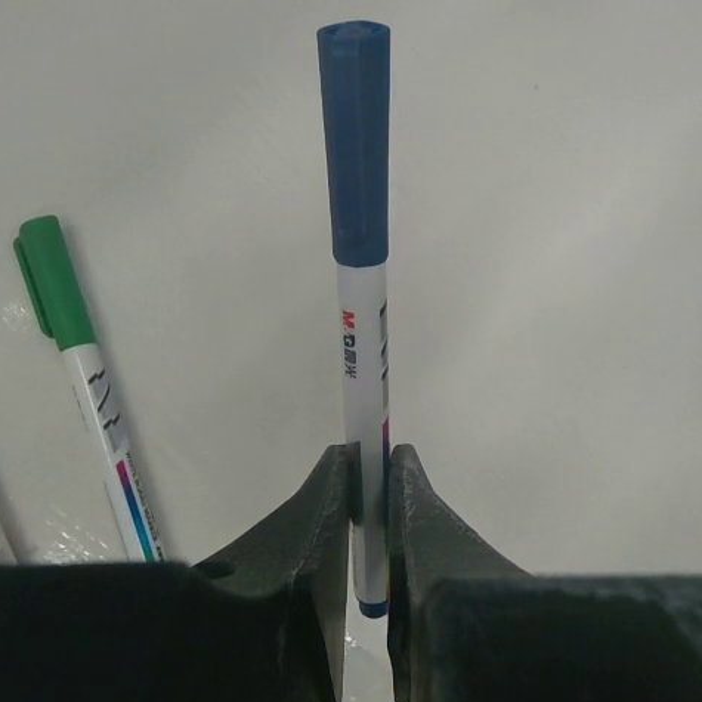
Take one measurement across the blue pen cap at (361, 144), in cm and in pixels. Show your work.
Physical span ≈ 1.0 cm
Opposite edges: (325, 144), (387, 144)
Span in pixels = 387 - 325 = 62 px
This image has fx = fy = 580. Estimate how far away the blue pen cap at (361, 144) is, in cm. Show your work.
Distance = focal length · physical span / span in pixels = 580 · 1.0 / 62 = 9.4 cm
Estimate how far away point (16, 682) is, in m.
0.03
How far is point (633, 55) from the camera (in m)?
0.29
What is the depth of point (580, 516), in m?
0.24
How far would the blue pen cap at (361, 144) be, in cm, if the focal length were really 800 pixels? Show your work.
Distance = focal length · physical span / span in pixels = 800 · 1.0 / 62 = 12.9 cm
